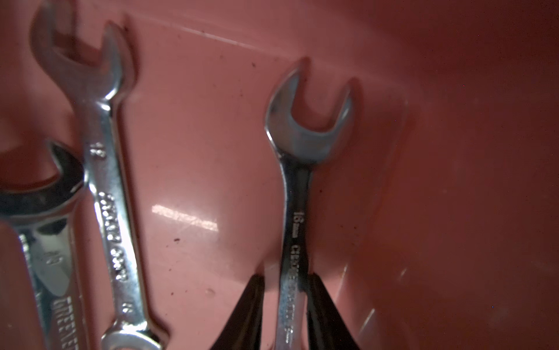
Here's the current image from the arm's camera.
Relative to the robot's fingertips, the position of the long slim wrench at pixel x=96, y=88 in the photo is higher.
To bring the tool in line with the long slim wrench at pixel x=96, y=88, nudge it left.
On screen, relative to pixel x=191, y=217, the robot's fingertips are lower.
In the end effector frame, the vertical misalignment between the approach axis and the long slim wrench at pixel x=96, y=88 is 8.3 cm up.
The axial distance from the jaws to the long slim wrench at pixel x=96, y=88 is 0.7 cm.
